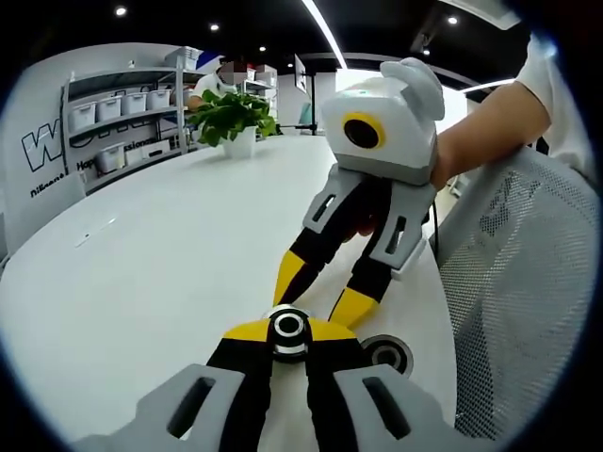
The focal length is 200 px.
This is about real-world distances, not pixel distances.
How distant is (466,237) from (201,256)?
0.328 m

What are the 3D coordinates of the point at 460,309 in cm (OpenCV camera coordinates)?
(17.0, 8.3, 14.5)

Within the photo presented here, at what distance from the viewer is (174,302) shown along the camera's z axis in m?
0.153

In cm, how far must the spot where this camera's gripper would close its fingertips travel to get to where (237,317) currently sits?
6.3

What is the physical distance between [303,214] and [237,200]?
0.135m

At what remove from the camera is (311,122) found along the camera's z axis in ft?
6.334

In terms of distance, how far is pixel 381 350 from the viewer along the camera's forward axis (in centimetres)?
10.3

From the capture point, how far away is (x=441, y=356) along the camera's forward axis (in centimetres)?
10.3

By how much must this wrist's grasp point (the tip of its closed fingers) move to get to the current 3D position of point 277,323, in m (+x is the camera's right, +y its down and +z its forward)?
(-0.017, 0.004, 0.007)

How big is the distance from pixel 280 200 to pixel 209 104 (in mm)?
592

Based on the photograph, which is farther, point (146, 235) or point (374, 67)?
point (374, 67)

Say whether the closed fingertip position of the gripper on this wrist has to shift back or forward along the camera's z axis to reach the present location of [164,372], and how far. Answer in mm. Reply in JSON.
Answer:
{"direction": "back", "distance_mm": 23}

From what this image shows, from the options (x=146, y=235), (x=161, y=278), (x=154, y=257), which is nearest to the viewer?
(x=161, y=278)

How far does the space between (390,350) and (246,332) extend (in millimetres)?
90

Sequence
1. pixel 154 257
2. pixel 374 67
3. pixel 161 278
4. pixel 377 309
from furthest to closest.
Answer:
pixel 374 67, pixel 154 257, pixel 161 278, pixel 377 309

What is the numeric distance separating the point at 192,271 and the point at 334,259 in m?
0.156

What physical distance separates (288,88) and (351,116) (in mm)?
6153

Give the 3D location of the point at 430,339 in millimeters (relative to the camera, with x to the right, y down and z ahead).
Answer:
(109, 90, 120)

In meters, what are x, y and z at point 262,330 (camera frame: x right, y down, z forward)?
(-0.018, 0.051, 0.090)

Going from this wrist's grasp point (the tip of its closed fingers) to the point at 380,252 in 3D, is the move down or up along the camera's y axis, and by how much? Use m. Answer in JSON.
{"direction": "up", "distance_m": 0.044}

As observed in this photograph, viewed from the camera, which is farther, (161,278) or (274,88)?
(274,88)

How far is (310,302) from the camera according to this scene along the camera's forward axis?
16.4 centimetres

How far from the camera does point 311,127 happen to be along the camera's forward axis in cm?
188.8

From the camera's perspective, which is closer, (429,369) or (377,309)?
(429,369)

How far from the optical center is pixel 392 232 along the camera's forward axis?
122 mm

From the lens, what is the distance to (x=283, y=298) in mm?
150

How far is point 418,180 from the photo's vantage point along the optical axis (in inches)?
4.35
